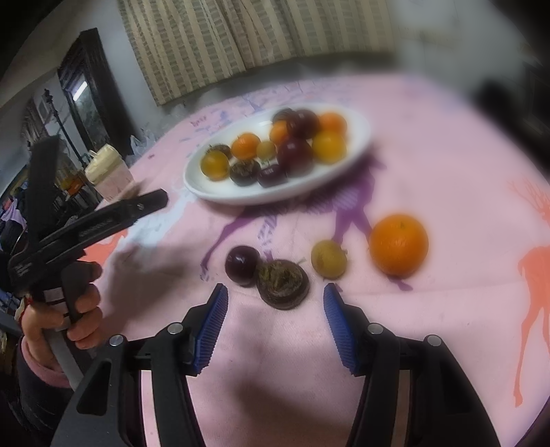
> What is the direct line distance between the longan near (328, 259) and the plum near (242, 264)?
6.0 centimeters.
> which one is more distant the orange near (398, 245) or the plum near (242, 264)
The plum.
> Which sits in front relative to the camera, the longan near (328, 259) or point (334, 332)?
Point (334, 332).
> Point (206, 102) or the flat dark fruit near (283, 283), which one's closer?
The flat dark fruit near (283, 283).
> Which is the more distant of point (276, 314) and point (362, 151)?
Point (362, 151).
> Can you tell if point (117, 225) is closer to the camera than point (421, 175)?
Yep.
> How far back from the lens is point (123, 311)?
17.5 centimeters.
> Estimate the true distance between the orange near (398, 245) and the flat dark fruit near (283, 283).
7.9 centimeters.
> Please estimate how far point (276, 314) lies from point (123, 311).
17.3 centimeters.
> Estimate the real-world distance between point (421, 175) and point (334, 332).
19.5 centimeters.
